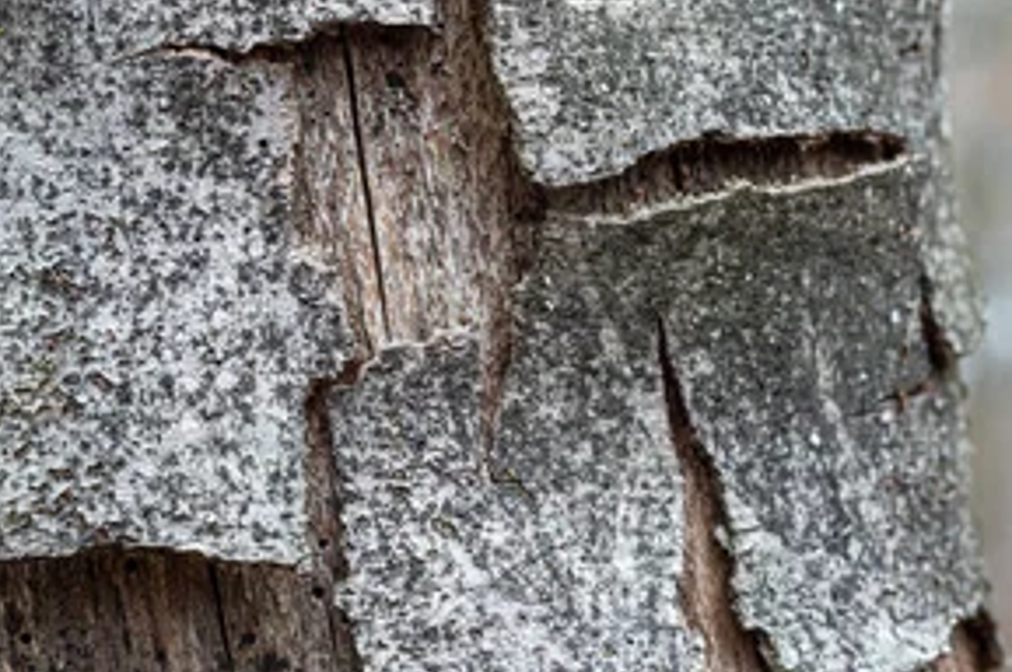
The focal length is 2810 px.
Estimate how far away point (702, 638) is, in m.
0.396
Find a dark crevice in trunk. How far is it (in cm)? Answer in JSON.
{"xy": [723, 169], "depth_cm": 41.1}
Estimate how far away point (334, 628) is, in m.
0.395
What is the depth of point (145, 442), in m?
0.388
